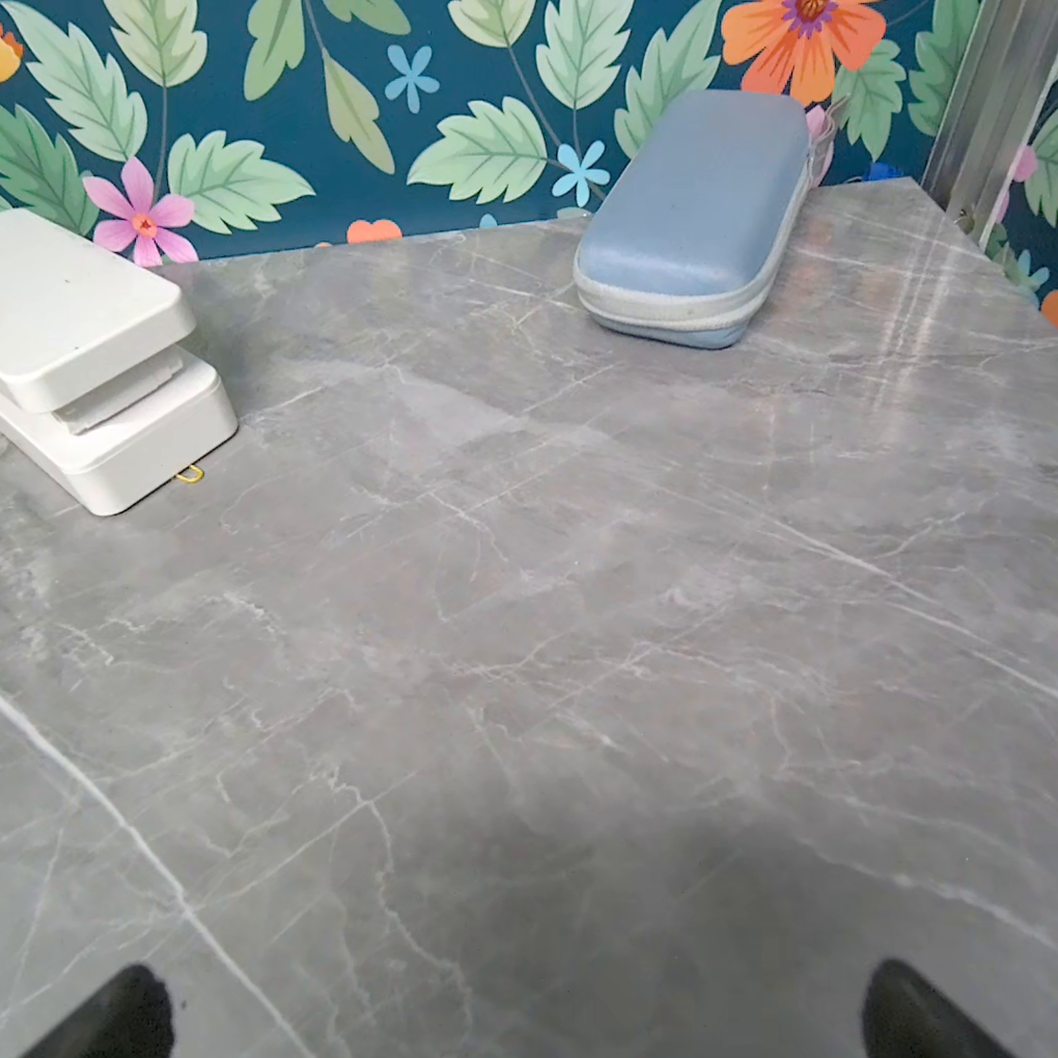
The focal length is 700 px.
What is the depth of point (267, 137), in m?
0.367
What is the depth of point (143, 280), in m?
0.251
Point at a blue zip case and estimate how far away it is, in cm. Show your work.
Location: (691, 220)
Edge pixels: (617, 183), (786, 244)
Size in pixels = sqrt((786 - 617)^2 + (244 - 183)^2) = 180 px
Physical size ≈ 7.8 cm
Distance from the camera = focal length * physical size / size in pixels = 700 * 7.8 / 180 = 30.3 cm
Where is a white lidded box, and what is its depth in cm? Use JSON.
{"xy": [58, 341], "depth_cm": 22.9}
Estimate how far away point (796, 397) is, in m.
0.279
